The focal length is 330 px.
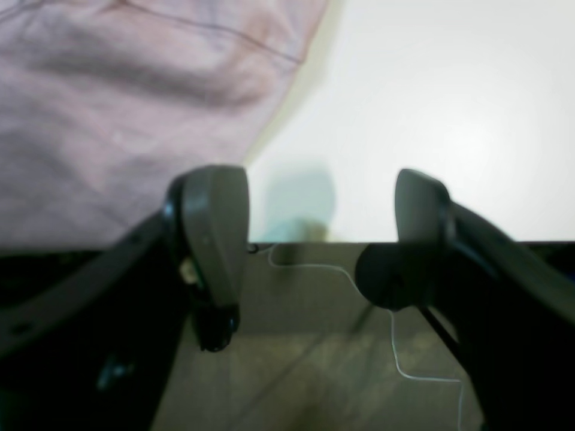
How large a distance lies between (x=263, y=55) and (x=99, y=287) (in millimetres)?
103

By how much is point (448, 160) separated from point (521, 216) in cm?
4.6

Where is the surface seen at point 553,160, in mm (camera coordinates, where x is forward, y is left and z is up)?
(138, -122, 25)

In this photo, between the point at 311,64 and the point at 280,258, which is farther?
the point at 280,258

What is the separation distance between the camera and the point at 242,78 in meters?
0.132

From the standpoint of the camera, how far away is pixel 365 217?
0.483 ft

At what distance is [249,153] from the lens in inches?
5.63

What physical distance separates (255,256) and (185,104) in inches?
30.58

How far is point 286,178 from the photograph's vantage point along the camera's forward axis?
14.5cm

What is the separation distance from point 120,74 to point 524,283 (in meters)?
0.150

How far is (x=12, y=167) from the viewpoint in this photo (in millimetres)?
144

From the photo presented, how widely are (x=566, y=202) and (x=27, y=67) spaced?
0.778ft

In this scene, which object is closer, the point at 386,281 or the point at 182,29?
the point at 182,29

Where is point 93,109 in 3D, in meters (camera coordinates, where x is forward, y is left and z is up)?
(0.138, 0.076, 0.042)

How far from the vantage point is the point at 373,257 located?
0.881m

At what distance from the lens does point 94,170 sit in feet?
0.468

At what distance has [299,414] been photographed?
1.014m

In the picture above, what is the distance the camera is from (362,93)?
5.35 inches

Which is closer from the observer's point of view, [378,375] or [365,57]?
[365,57]

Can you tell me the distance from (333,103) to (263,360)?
969 millimetres

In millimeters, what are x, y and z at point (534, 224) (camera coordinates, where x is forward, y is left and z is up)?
(144, -117, -4)
